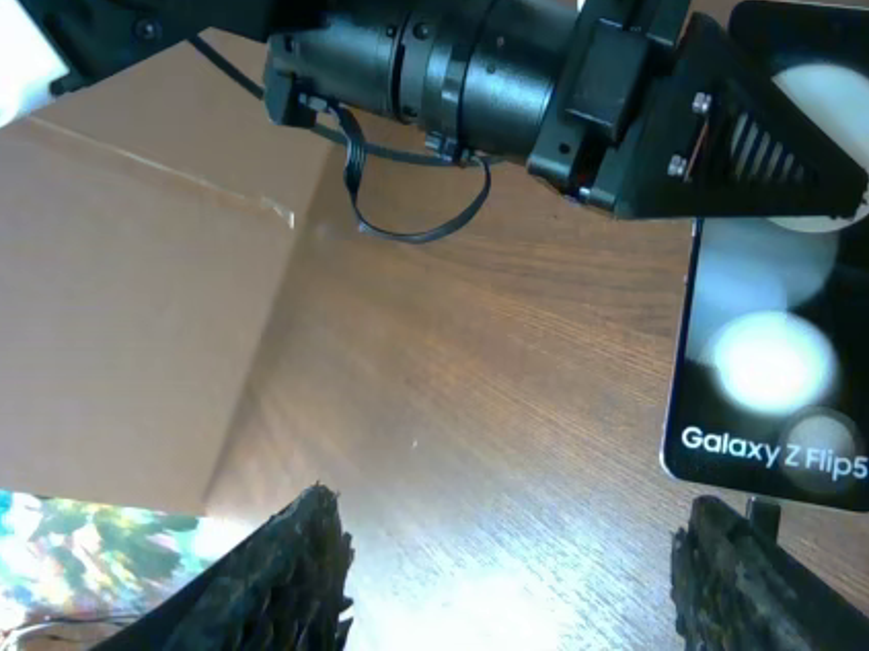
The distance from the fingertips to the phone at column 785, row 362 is 14.8 cm.
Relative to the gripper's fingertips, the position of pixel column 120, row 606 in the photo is lower.
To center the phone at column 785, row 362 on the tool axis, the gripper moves 8.6 cm to the right and 4.2 cm down.
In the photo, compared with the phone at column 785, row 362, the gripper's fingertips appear lower.
